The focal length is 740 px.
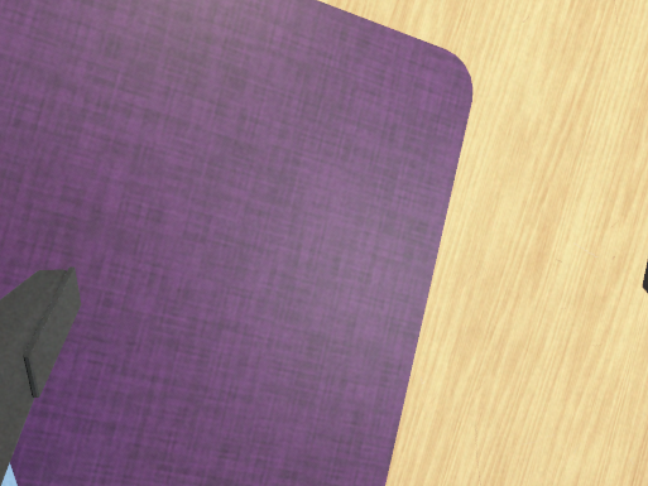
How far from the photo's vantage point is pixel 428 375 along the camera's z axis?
10.68 inches

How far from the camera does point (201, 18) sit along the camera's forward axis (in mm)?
242

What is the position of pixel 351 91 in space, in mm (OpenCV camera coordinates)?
(10, -53, 261)

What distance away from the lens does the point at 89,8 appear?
230 mm

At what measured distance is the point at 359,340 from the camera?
262 millimetres

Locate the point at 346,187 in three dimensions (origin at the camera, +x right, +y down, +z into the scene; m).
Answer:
(0.008, -0.019, 0.260)

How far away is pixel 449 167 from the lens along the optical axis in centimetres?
27.4

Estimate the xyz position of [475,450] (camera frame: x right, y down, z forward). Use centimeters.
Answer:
(5.6, 7.6, 27.8)

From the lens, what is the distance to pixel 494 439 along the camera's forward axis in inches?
11.05

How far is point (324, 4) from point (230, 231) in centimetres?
8.6

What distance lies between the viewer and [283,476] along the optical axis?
0.826 ft

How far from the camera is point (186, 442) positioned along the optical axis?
24.0cm

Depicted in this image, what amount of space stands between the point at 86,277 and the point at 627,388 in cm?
21.3

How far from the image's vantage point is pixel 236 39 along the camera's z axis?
246 mm
